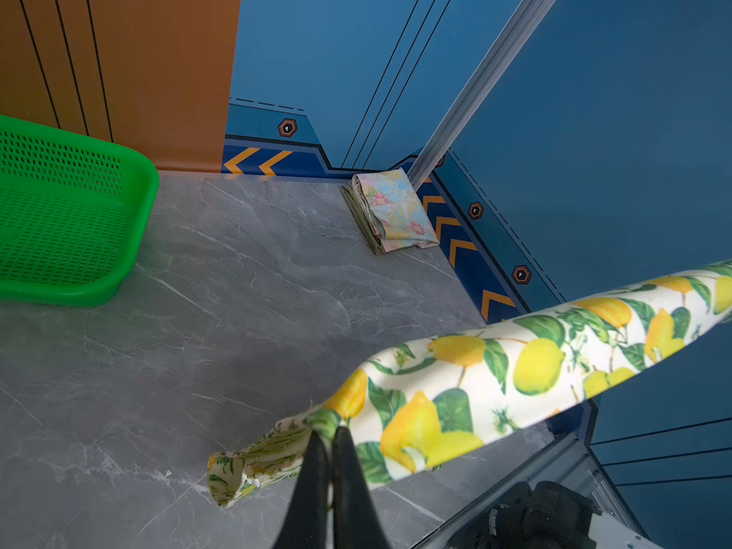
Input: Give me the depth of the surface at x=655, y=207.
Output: The distance between the lens and the surface at x=655, y=207 is 24.1in.
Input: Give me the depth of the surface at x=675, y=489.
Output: The distance between the lens and the surface at x=675, y=489 is 24.5in.
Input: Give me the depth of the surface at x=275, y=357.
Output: The distance between the lens and the surface at x=275, y=357 is 19.8in.
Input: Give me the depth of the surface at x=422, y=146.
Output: The distance between the lens and the surface at x=422, y=146 is 36.8in.
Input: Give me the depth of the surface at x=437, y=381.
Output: The distance between the lens and the surface at x=437, y=381 is 5.1in.
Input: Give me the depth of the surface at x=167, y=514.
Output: The distance between the lens and the surface at x=167, y=514 is 13.5in.
